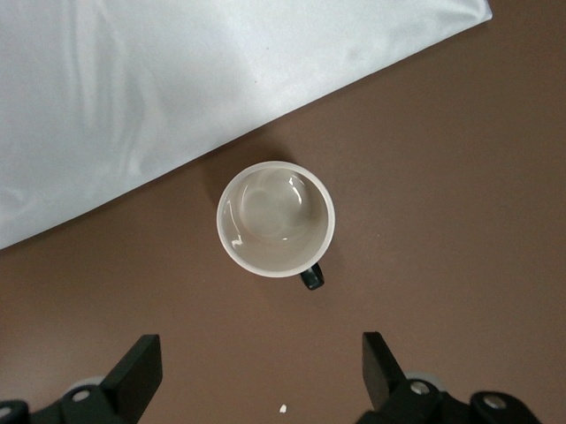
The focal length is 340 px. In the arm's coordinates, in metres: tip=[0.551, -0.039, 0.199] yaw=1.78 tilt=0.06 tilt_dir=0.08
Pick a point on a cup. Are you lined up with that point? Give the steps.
Cup: pixel (276, 218)
Where the gripper would land: (274, 235)
Gap right in the picture ~ 0.003 m
Gap up in the picture ~ 0.018 m
Picture right, in the arm's axes = (cos(yaw), sin(yaw)) = (cos(1.78), sin(1.78)) = (-0.208, 0.978)
Picture up, in the arm's axes = (-sin(yaw), cos(yaw)) = (-0.978, -0.208)
Move = gap right * picture right + gap up * picture up = 0.003 * (-0.208, 0.978) + 0.018 * (-0.978, -0.208) = (-0.018, -0.001) m
Target = tip + move = (0.551, -0.039) + (-0.018, -0.001) = (0.533, -0.040) m
Length of the move = sqrt((-0.018)**2 + (-0.001)**2) = 0.018 m
Lined up (within 0.02 m)? 0.018 < 0.02, so yes
